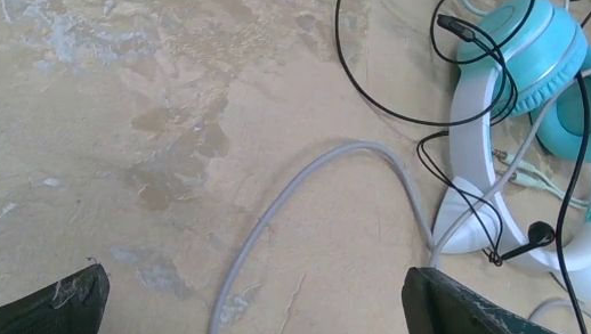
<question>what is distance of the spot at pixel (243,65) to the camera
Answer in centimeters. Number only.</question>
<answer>27.3</answer>
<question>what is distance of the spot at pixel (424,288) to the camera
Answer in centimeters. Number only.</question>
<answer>13.7</answer>
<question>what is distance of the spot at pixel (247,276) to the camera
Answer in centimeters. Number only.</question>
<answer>23.7</answer>
